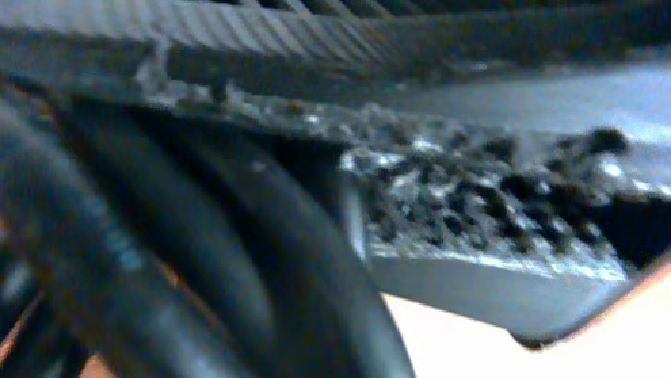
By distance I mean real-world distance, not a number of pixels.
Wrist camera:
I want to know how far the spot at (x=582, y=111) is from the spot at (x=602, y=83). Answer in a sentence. A straight line from the spot at (x=582, y=111) to the spot at (x=602, y=83) would be 0.3cm long.
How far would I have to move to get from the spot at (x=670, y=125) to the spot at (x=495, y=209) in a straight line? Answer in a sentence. The real-world distance between the spot at (x=670, y=125) and the spot at (x=495, y=209) is approximately 2.3cm.
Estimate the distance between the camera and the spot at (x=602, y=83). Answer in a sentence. The estimated depth of the spot at (x=602, y=83) from the camera is 4.4cm.
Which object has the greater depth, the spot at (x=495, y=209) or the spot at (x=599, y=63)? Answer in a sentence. Looking at the spot at (x=495, y=209) and the spot at (x=599, y=63), the one further back is the spot at (x=495, y=209).
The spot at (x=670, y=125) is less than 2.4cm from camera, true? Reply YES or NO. NO.
